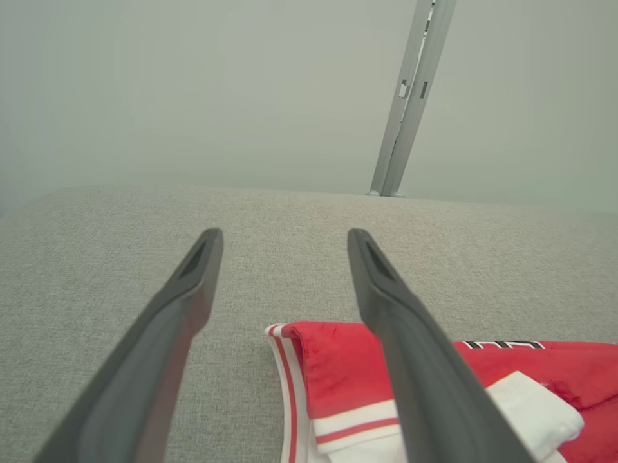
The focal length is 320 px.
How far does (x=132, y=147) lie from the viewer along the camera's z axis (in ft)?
2.220

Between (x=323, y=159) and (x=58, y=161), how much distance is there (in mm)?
637

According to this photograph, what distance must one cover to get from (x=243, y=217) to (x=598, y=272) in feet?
1.335

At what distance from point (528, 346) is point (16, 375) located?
0.368 metres

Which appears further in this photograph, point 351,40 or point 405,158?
point 405,158

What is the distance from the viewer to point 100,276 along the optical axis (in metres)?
0.266

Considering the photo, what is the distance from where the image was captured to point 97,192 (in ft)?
1.333

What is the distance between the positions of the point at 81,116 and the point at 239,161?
36.6 centimetres

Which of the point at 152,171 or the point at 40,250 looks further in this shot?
the point at 152,171

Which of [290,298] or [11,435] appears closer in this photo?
[11,435]

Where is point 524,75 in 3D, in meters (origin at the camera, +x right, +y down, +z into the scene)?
(0.463, -0.336, 0.696)

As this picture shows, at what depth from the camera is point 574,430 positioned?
18.1 centimetres

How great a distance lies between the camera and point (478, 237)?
0.403 metres

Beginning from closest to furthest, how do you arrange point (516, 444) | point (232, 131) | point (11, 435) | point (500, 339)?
1. point (516, 444)
2. point (11, 435)
3. point (500, 339)
4. point (232, 131)

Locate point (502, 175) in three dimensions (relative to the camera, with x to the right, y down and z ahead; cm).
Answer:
(48.1, -14.0, 82.5)

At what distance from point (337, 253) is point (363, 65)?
486mm

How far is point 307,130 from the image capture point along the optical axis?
27.85 inches

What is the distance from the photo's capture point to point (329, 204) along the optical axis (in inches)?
17.35

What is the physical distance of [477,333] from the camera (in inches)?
10.74

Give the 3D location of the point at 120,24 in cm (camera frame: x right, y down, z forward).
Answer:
(-36.2, -40.4, 54.4)

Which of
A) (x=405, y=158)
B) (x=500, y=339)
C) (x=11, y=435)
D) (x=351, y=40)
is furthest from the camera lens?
(x=405, y=158)

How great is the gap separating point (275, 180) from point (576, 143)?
724 millimetres

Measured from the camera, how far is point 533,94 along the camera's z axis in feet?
2.359
